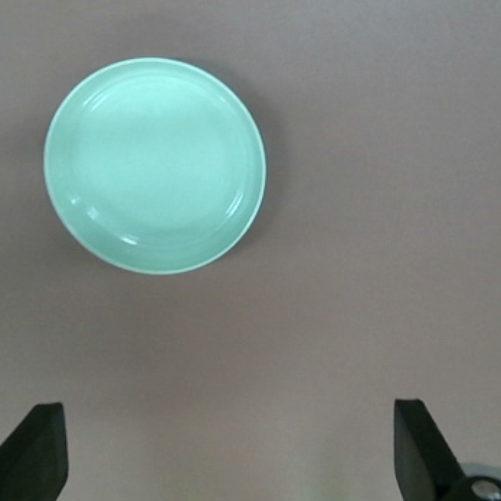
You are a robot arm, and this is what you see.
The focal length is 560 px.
Which vertical adjustment, up or down in the camera picture, aims the jaws straight at the mint plate @ (156,166)? Tell me briefly. (Use "unknown" if it's out of view.) Up, in the camera frame.
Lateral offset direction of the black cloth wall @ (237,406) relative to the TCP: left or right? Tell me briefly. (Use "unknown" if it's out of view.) unknown
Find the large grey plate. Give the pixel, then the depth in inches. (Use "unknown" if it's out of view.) unknown
